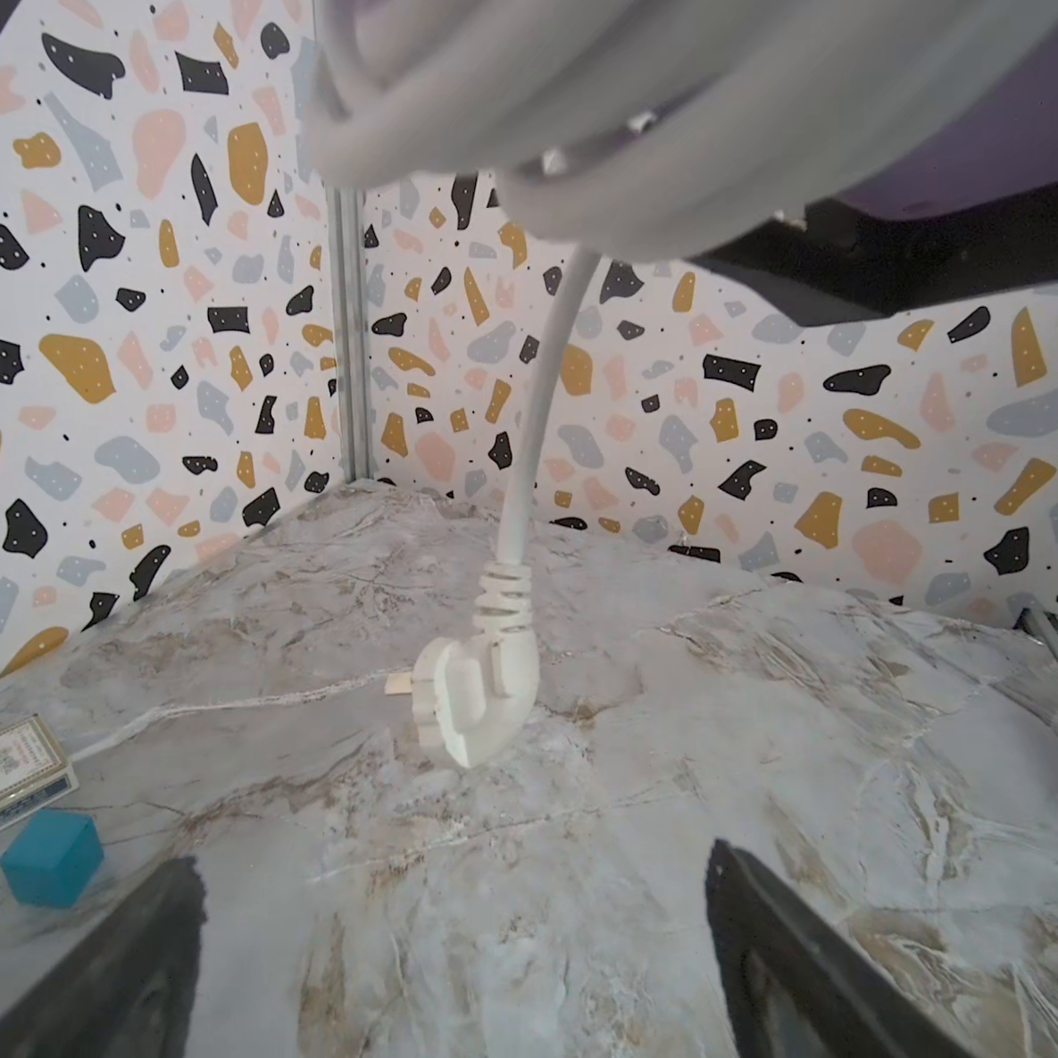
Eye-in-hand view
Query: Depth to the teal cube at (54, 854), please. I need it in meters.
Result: About 0.289 meters from the camera.
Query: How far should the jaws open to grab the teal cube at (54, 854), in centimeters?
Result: Around 4.0 centimeters across.
